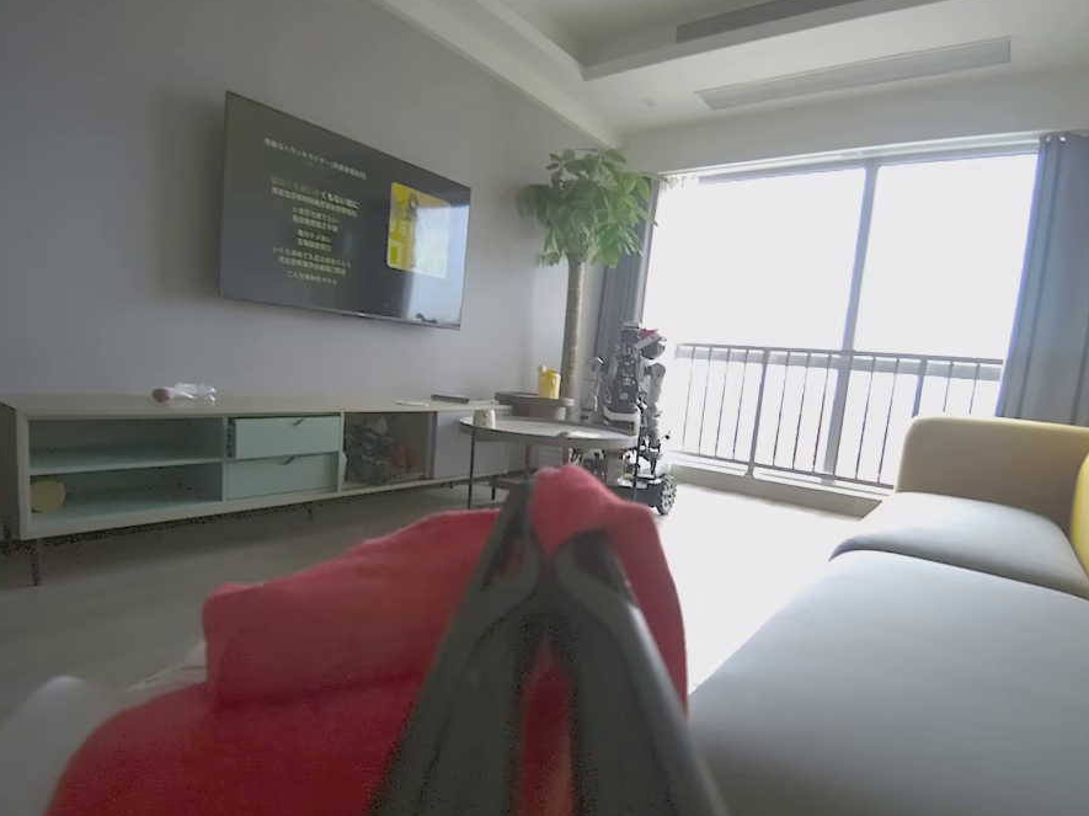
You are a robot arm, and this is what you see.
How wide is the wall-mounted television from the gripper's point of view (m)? 0.74m
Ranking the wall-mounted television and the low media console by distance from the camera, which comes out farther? the wall-mounted television
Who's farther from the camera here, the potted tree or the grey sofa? the potted tree
